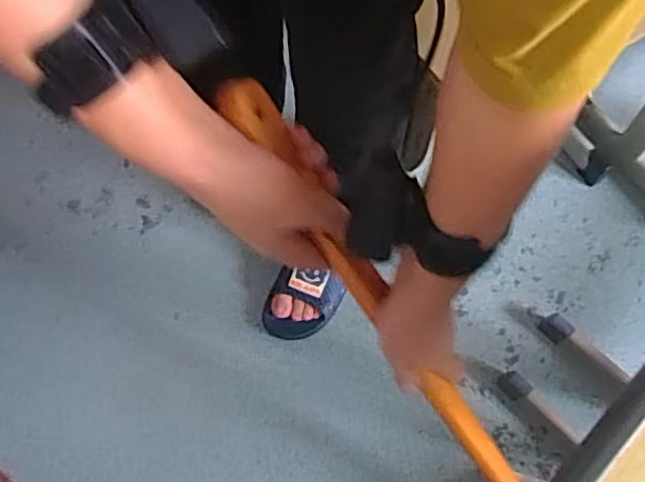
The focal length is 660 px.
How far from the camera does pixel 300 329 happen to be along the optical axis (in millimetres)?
964

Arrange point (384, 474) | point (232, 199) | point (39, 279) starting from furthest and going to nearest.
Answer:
point (39, 279) > point (384, 474) > point (232, 199)

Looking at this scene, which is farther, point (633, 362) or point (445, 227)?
point (633, 362)

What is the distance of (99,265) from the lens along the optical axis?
102.2cm

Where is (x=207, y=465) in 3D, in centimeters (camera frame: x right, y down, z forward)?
(-16.1, 31.6, 90.7)

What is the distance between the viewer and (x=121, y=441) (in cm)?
92.2

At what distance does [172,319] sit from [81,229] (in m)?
0.209

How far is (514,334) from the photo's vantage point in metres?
0.957

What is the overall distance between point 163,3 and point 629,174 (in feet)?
2.981

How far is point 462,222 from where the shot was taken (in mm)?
384

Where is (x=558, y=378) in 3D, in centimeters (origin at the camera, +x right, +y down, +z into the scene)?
(33.8, 19.8, 91.7)

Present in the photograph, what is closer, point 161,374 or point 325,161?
point 325,161

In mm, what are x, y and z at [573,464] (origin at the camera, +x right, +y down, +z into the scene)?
(90, 80, 226)

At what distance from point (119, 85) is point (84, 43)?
0.025m

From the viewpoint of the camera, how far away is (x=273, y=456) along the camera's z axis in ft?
2.975

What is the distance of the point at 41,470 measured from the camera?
2.961ft

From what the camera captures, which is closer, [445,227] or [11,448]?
[445,227]

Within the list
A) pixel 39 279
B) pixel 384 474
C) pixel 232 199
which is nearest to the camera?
pixel 232 199

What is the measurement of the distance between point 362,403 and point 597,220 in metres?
0.476

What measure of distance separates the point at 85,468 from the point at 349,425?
0.370m

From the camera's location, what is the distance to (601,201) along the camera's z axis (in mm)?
1042

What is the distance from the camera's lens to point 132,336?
3.198ft

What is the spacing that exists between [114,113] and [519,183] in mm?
212
